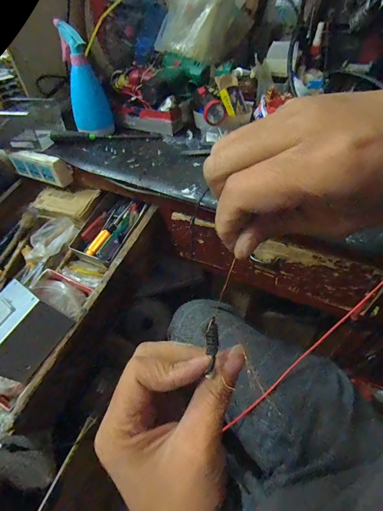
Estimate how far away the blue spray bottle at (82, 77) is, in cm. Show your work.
Edge pixels: (69, 24), (97, 136)
Real size: about 24.8 cm
Size in pixels = sqrt((97 - 69)^2 + (136 - 24)^2) = 115 px
Focal length: about 270 px
Distance = focal length * real size / size in pixels = 270 * 24.8 / 115 = 58.2 cm
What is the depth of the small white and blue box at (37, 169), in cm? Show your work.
Edge pixels: (8, 157), (72, 177)
Real size: about 14.5 cm
Size in pixels = sqrt((72 - 8)^2 + (177 - 157)^2) = 67 px
Distance = focal length * real size / size in pixels = 270 * 14.5 / 67 = 58.4 cm
